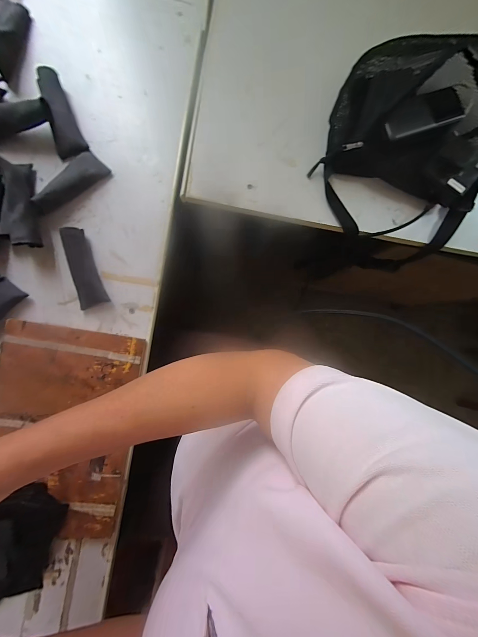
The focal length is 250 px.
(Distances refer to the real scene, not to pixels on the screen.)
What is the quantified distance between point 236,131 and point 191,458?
1.564 ft

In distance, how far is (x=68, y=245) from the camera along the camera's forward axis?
337 millimetres

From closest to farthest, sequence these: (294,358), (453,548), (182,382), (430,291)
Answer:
(453,548), (182,382), (294,358), (430,291)

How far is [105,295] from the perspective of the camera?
14.27 inches

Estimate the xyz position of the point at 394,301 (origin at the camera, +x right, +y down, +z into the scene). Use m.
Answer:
(0.720, -0.079, 1.171)

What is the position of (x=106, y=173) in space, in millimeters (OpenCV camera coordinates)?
(-191, -210, 366)

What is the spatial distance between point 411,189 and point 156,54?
17.60 inches

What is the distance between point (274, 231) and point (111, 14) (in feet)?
1.818

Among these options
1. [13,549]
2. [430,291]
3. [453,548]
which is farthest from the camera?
[430,291]

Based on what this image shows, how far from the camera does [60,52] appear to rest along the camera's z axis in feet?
1.195

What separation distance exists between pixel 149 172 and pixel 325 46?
15.89 inches

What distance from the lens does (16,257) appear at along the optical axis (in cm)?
35.4

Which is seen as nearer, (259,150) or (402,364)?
(259,150)

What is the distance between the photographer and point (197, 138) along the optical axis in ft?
1.259

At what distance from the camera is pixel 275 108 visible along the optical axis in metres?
0.394

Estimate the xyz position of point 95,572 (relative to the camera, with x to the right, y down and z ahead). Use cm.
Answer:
(-20.0, 35.4, 35.2)

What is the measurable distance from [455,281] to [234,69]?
100.9 centimetres

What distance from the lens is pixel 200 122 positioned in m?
0.384

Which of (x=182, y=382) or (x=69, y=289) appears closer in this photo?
(x=182, y=382)

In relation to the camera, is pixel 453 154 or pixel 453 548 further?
pixel 453 154

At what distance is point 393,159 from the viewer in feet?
1.261

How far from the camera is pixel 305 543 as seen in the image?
0.129 meters

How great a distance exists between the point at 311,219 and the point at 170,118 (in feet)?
0.855
